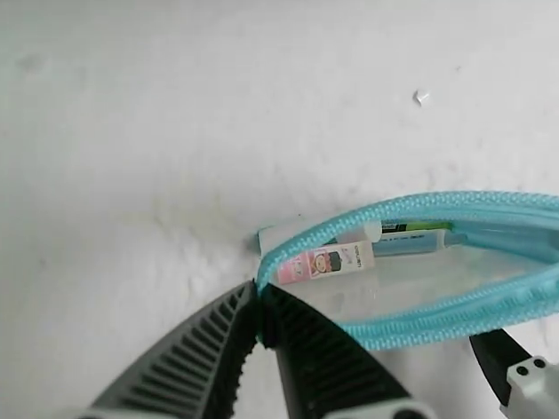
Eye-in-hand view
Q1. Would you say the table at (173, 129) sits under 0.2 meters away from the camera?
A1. no

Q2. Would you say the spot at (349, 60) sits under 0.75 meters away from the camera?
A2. yes

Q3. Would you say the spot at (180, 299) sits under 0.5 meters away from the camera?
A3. yes

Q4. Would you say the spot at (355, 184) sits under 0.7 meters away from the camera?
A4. yes

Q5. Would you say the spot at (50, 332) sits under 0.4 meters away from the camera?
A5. yes

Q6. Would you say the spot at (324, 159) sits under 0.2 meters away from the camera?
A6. no

